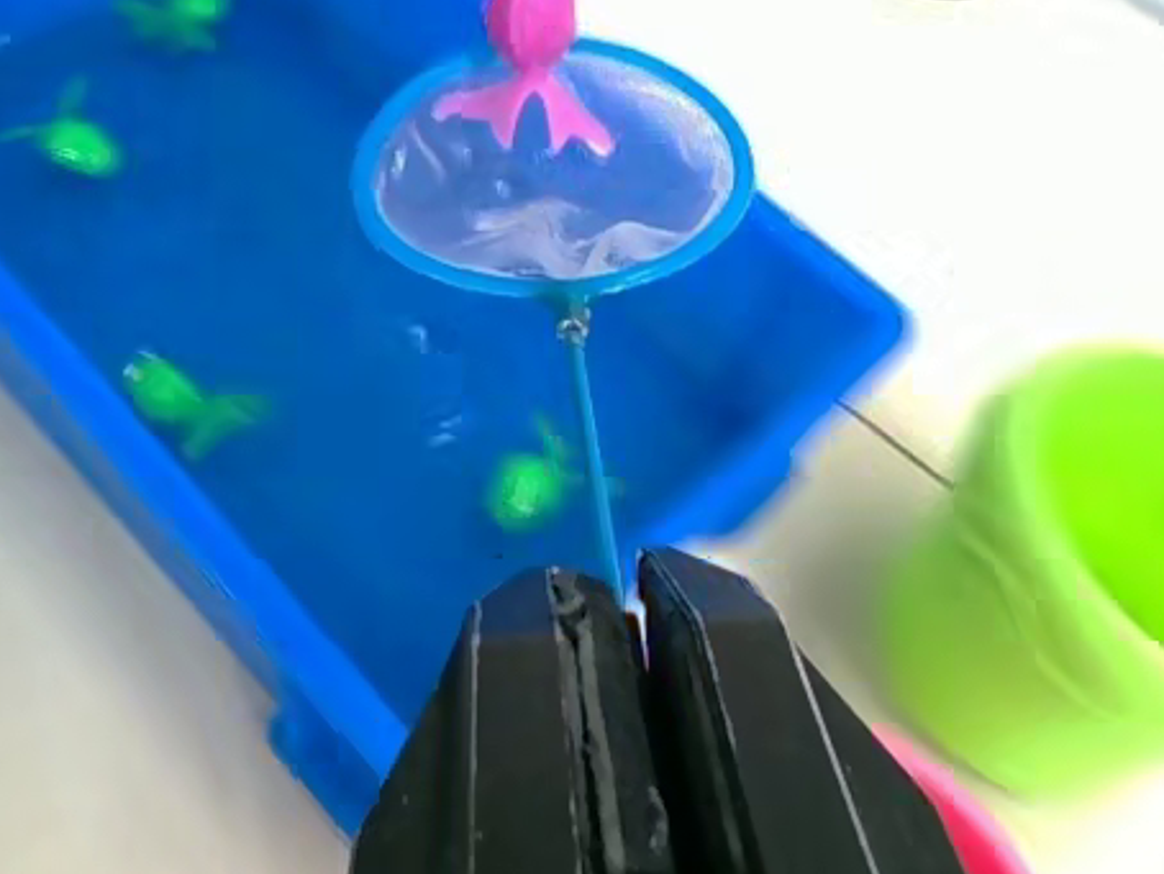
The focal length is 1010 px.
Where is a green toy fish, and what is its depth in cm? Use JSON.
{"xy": [180, 19], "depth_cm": 36.3}
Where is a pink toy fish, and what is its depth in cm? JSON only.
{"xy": [529, 11], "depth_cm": 18.4}
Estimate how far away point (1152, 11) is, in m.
0.608
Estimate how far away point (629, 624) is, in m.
0.080
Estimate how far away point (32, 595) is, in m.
0.274
